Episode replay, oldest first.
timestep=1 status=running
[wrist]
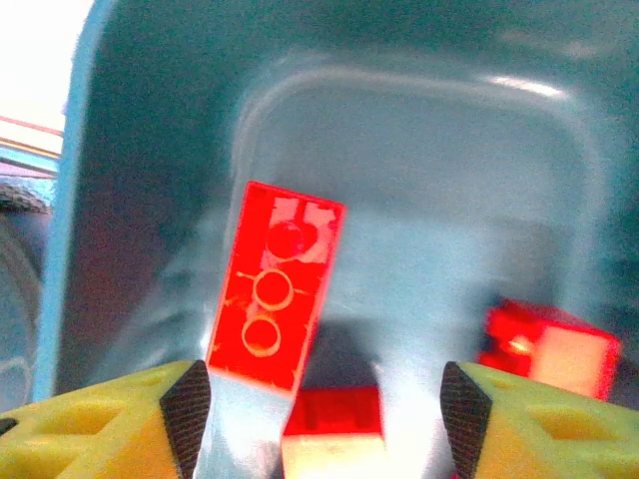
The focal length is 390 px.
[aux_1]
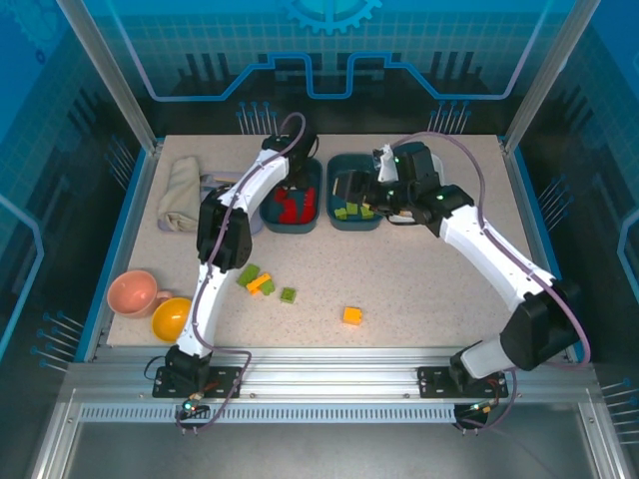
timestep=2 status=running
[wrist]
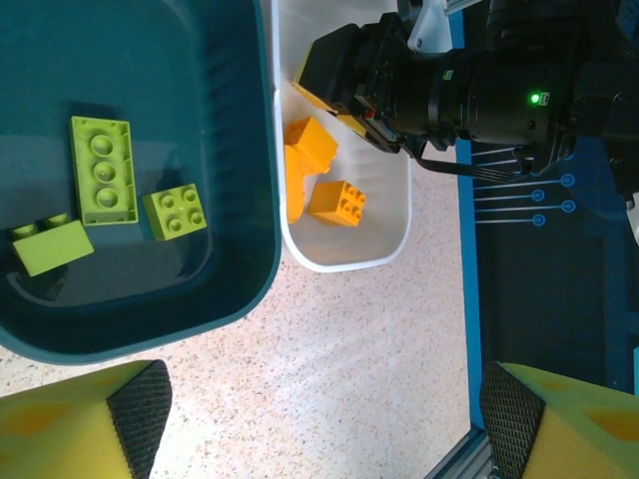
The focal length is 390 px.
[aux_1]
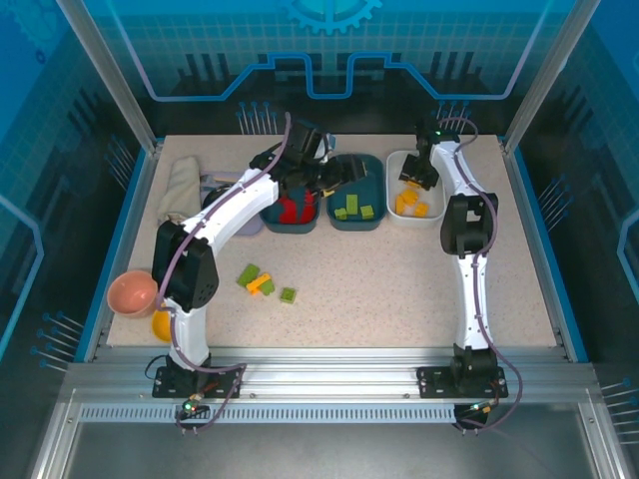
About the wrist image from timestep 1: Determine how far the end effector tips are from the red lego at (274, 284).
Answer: 39 mm, roughly.
